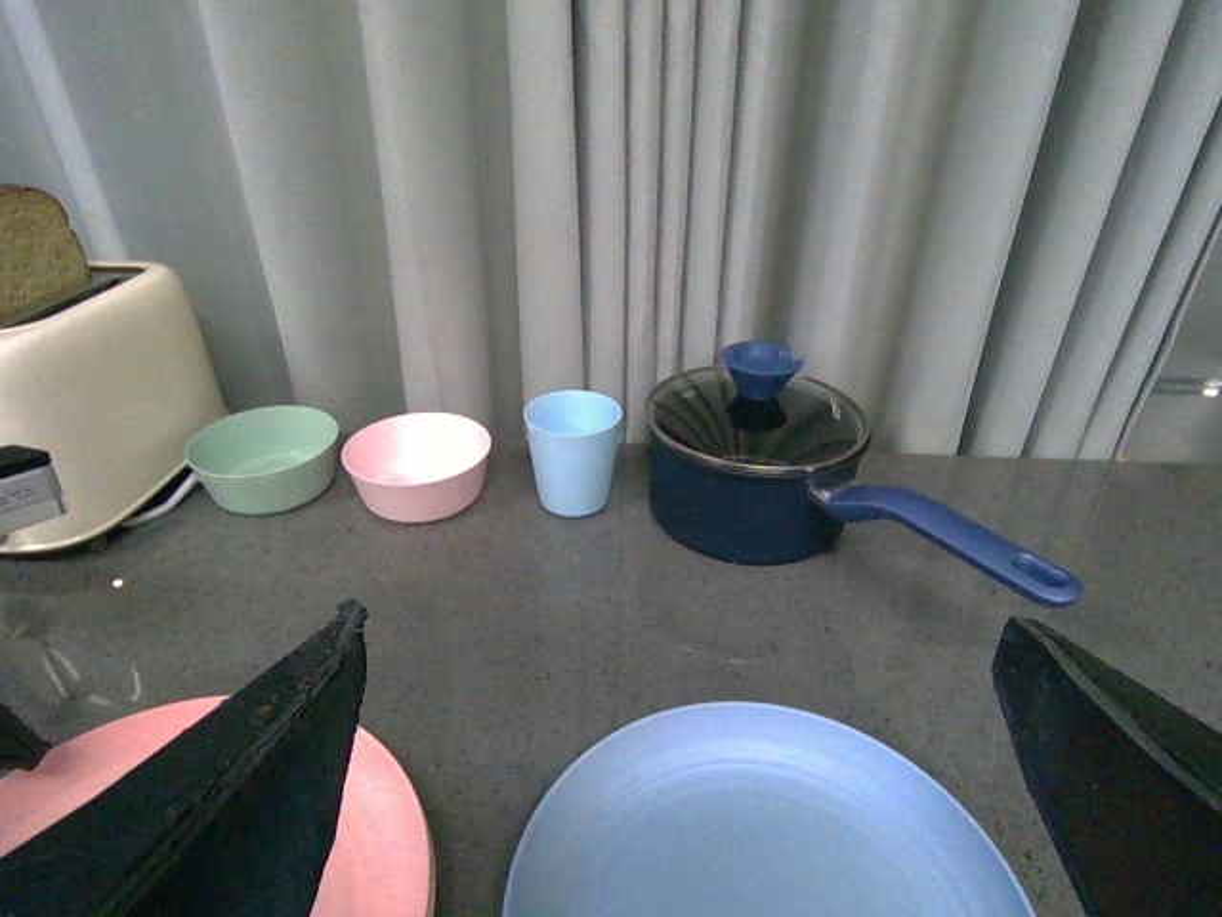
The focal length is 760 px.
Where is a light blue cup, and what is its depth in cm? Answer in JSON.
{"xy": [573, 449], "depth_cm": 56.0}
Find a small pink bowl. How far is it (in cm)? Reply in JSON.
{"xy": [417, 467], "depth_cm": 65.0}
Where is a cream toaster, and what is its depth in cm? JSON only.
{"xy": [88, 409], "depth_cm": 53.3}
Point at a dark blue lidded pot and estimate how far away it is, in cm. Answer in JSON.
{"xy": [753, 470], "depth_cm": 50.5}
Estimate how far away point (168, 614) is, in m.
0.500
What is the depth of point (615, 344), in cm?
63.7
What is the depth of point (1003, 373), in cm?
65.2
